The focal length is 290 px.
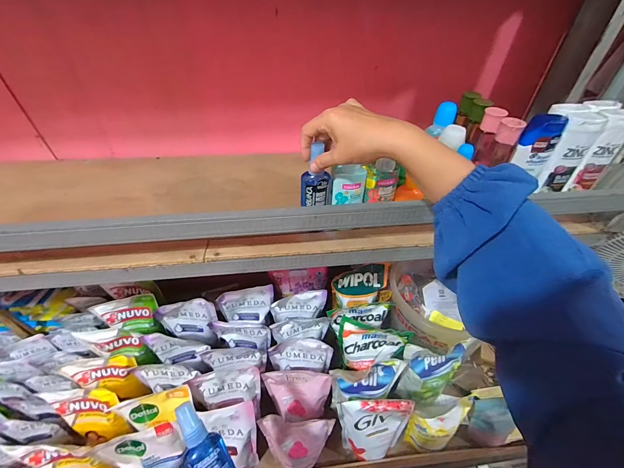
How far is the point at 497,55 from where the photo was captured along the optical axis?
1.888ft

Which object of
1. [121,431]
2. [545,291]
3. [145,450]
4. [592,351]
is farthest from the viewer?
[121,431]

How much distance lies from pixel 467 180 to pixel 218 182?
1.427 ft

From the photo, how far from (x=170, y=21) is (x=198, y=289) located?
2.226 ft

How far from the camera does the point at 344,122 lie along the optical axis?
0.32m

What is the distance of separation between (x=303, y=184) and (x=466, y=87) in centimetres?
44.9

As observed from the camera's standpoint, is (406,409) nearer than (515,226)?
No

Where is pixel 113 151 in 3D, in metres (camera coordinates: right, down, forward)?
(-0.418, -0.172, 0.614)

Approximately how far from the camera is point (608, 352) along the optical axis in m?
0.22

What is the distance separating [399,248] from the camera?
456 mm

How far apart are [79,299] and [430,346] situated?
844 mm

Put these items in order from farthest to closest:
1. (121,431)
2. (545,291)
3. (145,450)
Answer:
(121,431) → (145,450) → (545,291)

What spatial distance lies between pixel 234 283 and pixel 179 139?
0.45m

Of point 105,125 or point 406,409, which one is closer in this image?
point 406,409

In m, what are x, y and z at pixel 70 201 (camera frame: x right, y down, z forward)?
(-0.421, -0.057, 0.509)

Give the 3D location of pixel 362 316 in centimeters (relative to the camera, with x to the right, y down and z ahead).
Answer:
(11.7, 19.0, 67.2)

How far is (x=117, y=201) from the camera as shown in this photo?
511 millimetres

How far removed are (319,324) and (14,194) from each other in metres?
0.63

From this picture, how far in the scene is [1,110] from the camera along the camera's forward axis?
0.53m

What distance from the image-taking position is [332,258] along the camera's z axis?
454mm

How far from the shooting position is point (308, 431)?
523mm

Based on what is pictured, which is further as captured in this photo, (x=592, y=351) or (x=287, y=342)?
(x=287, y=342)

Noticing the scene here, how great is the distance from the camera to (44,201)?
20.01 inches
